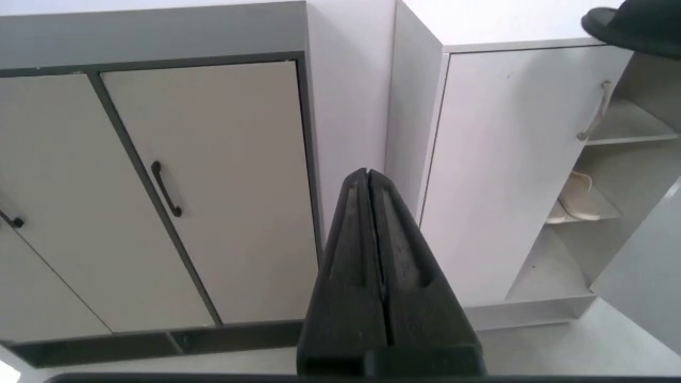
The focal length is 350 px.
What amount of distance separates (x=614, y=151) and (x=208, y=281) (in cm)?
91.5

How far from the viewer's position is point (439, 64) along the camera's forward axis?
424 millimetres

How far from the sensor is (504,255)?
27.96 inches

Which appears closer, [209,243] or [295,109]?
[295,109]

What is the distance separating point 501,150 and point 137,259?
2.117ft

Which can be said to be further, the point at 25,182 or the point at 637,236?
the point at 637,236

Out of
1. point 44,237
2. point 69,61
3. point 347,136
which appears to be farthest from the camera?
point 347,136

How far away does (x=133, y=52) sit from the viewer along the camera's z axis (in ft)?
1.387

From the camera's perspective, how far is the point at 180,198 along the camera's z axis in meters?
0.543

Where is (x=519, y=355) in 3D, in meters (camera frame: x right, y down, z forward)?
(0.476, 0.415, 0.912)

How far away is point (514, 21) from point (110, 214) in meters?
0.657

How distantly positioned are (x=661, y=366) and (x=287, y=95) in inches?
45.20

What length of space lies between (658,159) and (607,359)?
0.551m

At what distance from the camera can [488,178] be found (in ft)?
1.801

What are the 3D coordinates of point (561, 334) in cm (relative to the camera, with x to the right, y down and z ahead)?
(60.7, 37.3, 94.6)

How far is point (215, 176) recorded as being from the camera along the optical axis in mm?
514

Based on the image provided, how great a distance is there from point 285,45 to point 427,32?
0.619 feet

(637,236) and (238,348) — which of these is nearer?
(637,236)

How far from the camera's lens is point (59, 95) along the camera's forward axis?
0.430 m

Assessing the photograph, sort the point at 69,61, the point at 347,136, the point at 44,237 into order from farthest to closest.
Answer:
1. the point at 347,136
2. the point at 44,237
3. the point at 69,61

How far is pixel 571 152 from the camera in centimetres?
53.5

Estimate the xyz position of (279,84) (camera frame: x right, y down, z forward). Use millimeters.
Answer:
(-70, -135, 422)

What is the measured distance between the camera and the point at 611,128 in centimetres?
65.2
